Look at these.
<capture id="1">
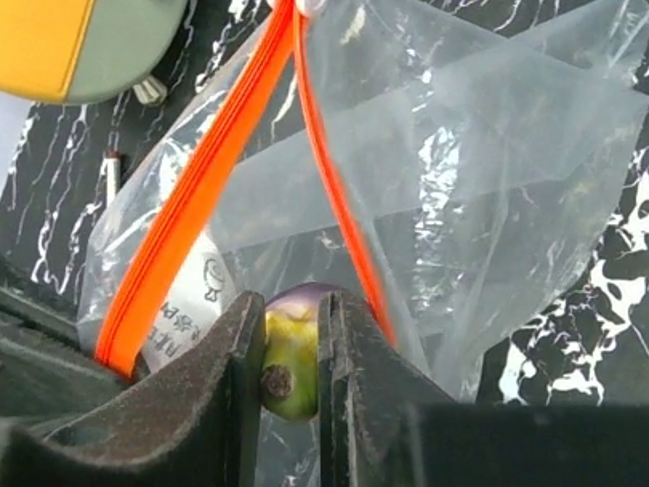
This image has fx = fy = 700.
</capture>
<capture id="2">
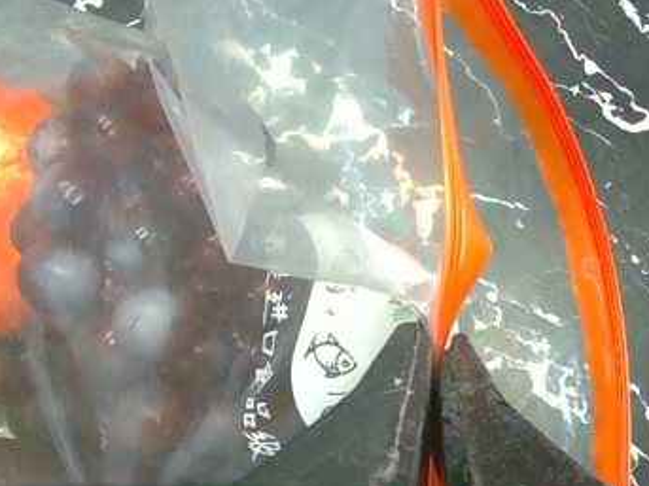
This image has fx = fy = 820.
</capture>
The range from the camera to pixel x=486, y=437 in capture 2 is 3.6 inches.
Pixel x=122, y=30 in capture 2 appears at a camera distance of 13.3 inches.
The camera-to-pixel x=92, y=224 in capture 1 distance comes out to 24.4 inches.
